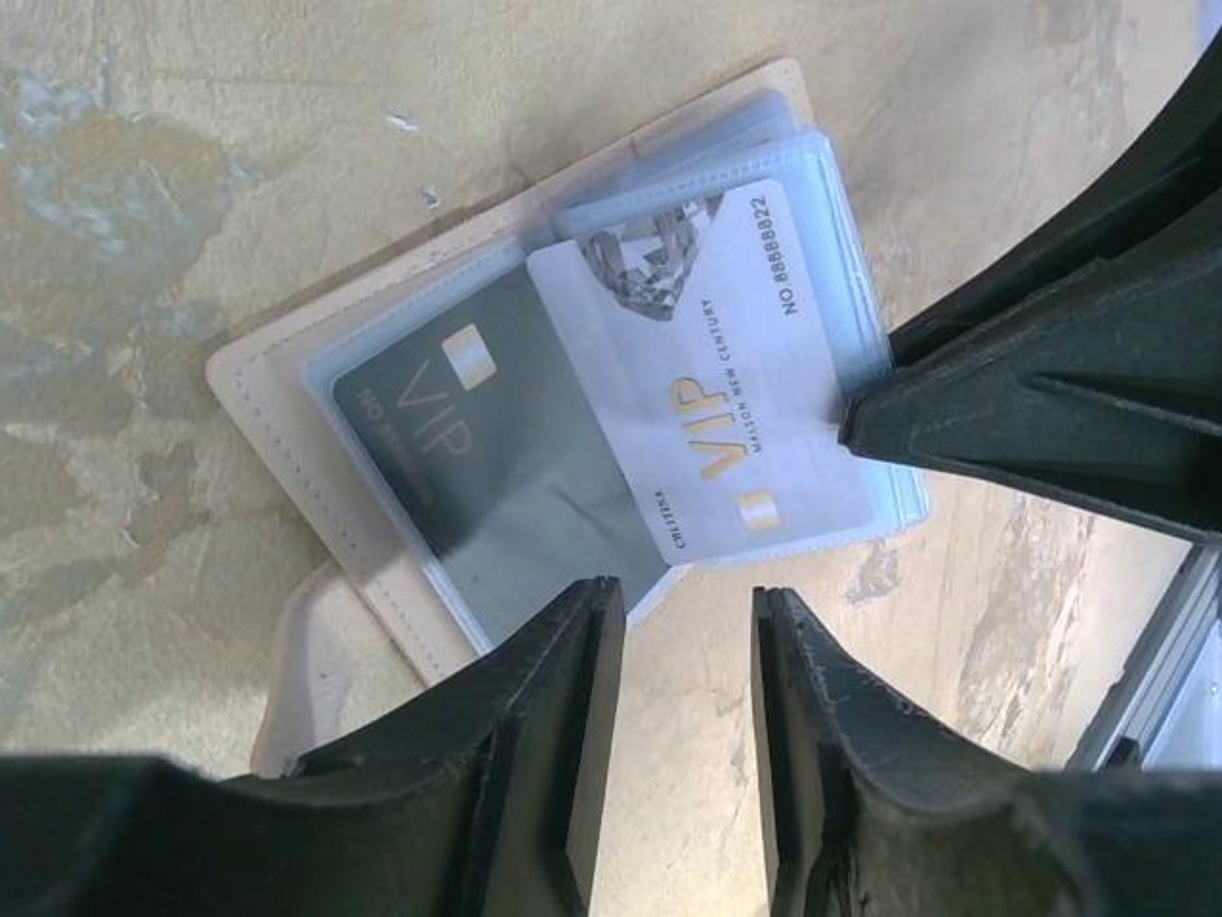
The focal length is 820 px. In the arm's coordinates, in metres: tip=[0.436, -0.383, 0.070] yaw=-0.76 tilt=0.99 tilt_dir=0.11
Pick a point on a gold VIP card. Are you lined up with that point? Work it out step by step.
Gold VIP card: pixel (678, 297)
Where the gripper would land if lowered straight down: (540, 551)
Error right in the picture ~ 0.017 m
Error up in the picture ~ 0.055 m
Picture right, in the arm's axes = (cos(yaw), sin(yaw)) = (cos(-0.76), sin(-0.76)) = (0.725, -0.689)
Picture up, in the arm's axes = (-sin(yaw), cos(yaw)) = (0.689, 0.725)
Move = error right * picture right + error up * picture up = 0.017 * (0.725, -0.689) + 0.055 * (0.689, 0.725) = (0.050, 0.028) m
New position = tip + move = (0.436, -0.383) + (0.050, 0.028) = (0.486, -0.355) m
Length of the move = sqrt(0.050**2 + 0.028**2) = 0.057 m
Lined up (within 0.02 m)? 0.057 >= 0.02, so no
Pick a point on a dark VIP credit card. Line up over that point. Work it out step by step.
Dark VIP credit card: pixel (464, 409)
Where the gripper would land if lowered straight down: (540, 551)
Error right in the picture ~ -0.017 m
Error up in the picture ~ 0.032 m
Picture right, in the arm's axes = (cos(yaw), sin(yaw)) = (cos(-0.76), sin(-0.76)) = (0.725, -0.689)
Picture up, in the arm's axes = (-sin(yaw), cos(yaw)) = (0.689, 0.725)
Move = error right * picture right + error up * picture up = -0.017 * (0.725, -0.689) + 0.032 * (0.689, 0.725) = (0.010, 0.035) m
New position = tip + move = (0.436, -0.383) + (0.010, 0.035) = (0.446, -0.348) m
Length of the move = sqrt(0.010**2 + 0.035**2) = 0.036 m
Already lined up (within 0.02 m)? 0.036 >= 0.02, so no
